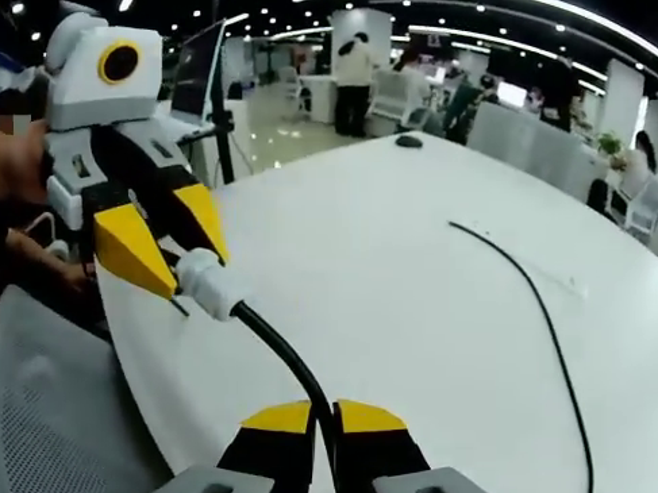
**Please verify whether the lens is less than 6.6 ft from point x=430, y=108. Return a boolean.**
false

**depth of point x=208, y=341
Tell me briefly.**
1.0 ft from the camera.

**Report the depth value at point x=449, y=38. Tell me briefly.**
Maybe 8.8 ft.

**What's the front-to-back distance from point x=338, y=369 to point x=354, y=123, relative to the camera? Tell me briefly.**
Depth difference is 10.6 ft.

